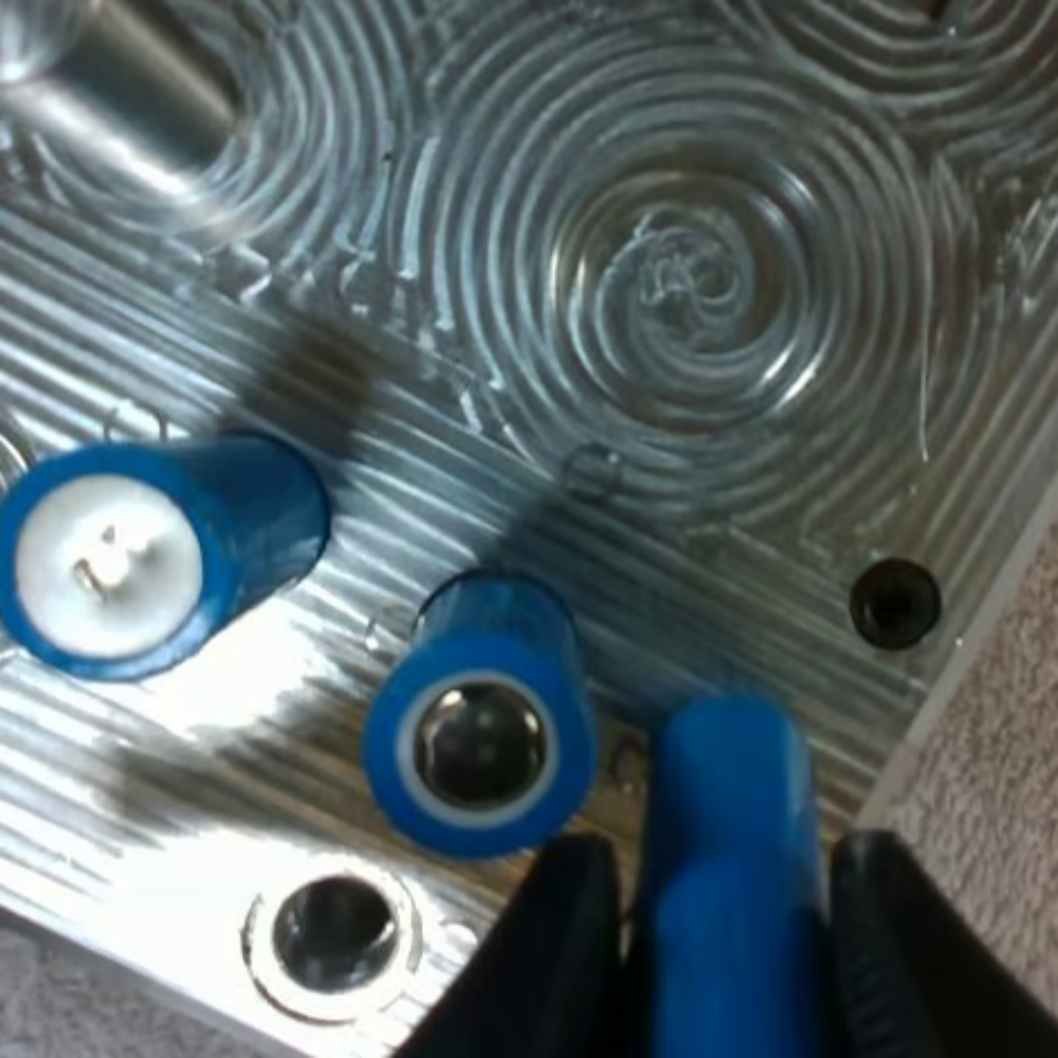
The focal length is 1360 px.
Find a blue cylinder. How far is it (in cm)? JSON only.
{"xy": [129, 551], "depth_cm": 10.4}
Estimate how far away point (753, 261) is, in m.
0.15
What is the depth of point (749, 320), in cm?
15.2
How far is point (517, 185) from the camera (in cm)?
14.7
